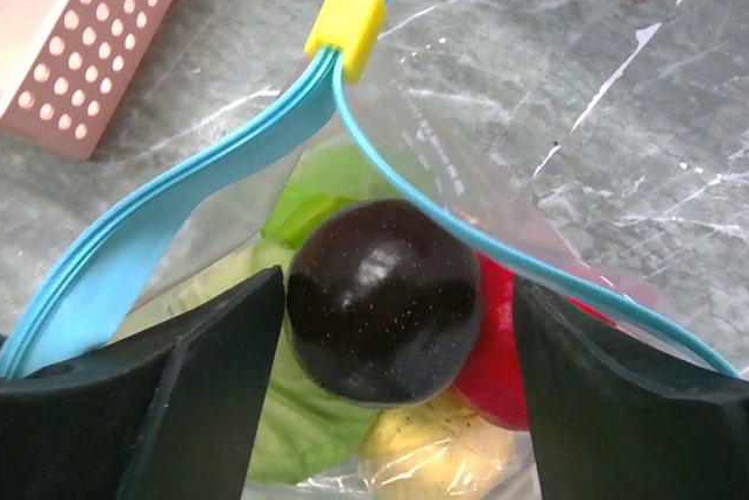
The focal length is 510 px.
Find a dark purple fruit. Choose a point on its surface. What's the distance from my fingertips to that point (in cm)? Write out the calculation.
Where the fingertips would meet: at (394, 281), depth ≈ 14.9 cm
Dark purple fruit: at (382, 328), depth ≈ 13.4 cm
Ahead = object depth − fingertip depth = 13.4 − 14.9 = -1.5 cm
Right of the fingertips ≈ -0.3 cm
Down from the fingertips ≈ 1.0 cm
Straight-line distance = √(ahead² + right² + down²) = √((-1.5)² + (-0.3)² + 1.0²) = 1.8 cm
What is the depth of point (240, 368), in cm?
10.8
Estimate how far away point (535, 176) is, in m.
0.314
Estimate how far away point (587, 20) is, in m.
0.334
